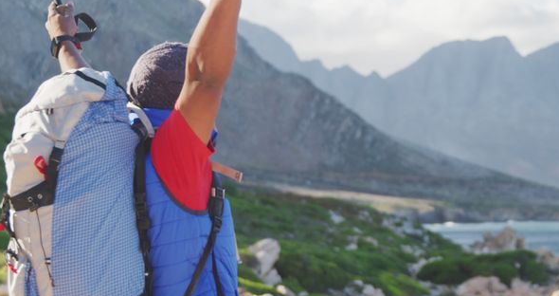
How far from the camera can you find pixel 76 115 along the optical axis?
12.0ft

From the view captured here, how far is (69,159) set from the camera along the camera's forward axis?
3.61 metres

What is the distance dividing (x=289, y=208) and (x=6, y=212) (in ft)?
144

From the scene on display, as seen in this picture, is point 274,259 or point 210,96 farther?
point 274,259

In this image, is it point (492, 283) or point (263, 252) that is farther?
point (492, 283)

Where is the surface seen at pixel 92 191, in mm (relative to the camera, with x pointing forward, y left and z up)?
(3600, 784, -181)

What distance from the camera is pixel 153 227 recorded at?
3722 millimetres

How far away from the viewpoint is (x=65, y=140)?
362 cm

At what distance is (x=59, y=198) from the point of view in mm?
3586

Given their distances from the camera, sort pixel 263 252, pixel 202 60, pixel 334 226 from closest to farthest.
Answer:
pixel 202 60 → pixel 263 252 → pixel 334 226

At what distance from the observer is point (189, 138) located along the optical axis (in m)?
3.52

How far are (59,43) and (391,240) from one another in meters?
39.5

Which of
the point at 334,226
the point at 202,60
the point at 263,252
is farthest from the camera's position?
the point at 334,226

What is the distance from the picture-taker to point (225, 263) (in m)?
3.91

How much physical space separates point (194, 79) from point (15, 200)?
95 cm

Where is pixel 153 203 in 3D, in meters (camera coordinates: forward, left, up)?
(3.69, 0.54, -0.24)

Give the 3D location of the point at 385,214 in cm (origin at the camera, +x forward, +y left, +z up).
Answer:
(5825, -705, -446)

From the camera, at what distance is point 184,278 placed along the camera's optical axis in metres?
3.76

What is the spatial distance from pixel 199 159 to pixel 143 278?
1.88 ft

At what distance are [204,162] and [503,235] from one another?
45714 millimetres

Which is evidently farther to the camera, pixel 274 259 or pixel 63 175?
pixel 274 259

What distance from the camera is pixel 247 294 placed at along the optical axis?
49.2 feet

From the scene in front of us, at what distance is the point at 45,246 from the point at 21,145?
44 centimetres
